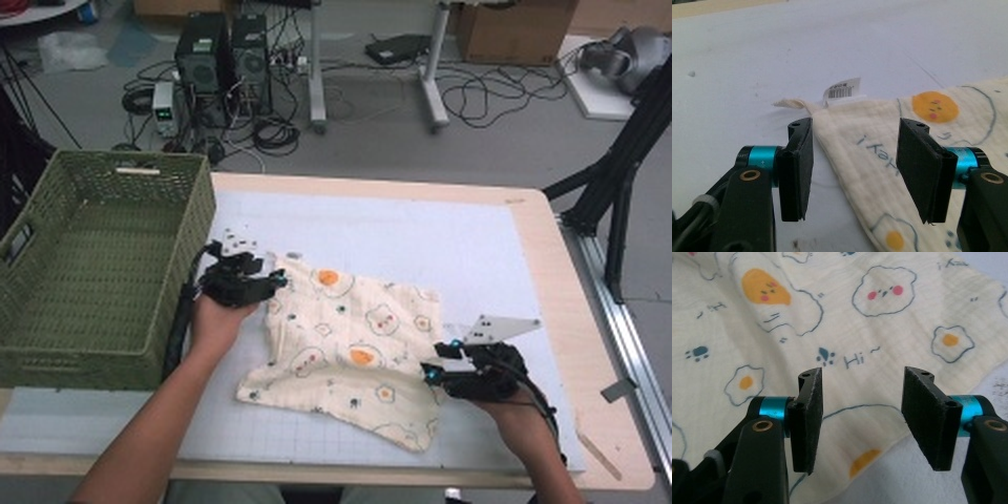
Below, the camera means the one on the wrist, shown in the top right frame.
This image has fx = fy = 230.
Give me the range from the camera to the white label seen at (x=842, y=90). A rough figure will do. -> Roughly 19 cm from the viewpoint.
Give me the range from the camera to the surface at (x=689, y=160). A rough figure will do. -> Roughly 14 cm from the viewpoint.
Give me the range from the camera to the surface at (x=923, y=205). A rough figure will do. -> Roughly 8 cm from the viewpoint.
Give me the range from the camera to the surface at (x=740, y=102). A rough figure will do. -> Roughly 17 cm from the viewpoint.
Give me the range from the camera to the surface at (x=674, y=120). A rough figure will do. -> Roughly 16 cm from the viewpoint.
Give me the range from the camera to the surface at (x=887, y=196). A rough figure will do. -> Roughly 14 cm from the viewpoint.
